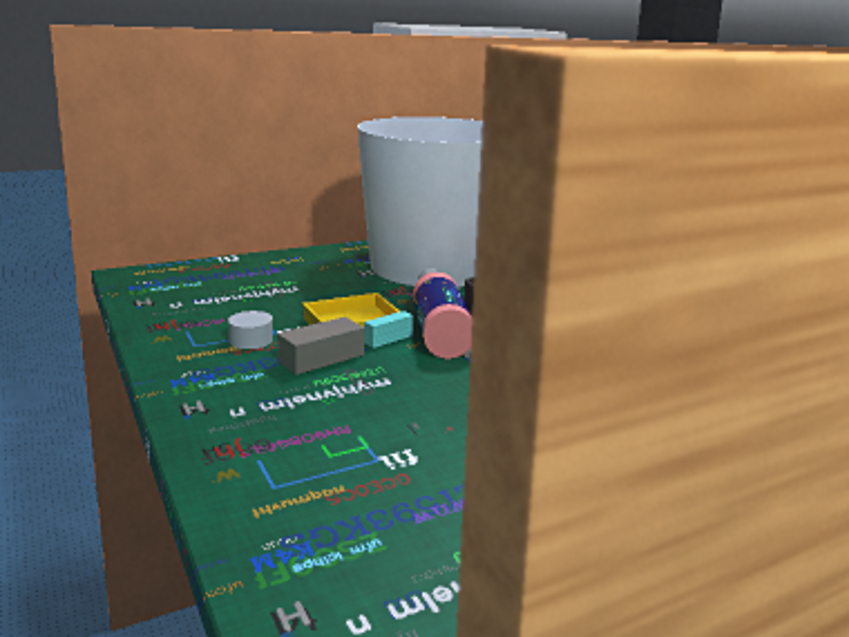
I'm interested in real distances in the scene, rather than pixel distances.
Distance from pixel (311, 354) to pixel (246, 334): 3in
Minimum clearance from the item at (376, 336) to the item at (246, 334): 4in
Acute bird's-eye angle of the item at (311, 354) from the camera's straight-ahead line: 51 deg
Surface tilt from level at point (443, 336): 90 deg
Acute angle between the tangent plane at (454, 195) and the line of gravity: 6 deg
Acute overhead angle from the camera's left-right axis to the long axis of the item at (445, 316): 84 deg
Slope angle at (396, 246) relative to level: 83 deg
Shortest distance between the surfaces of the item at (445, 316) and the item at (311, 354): 2in
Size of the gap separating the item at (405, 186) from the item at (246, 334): 8in
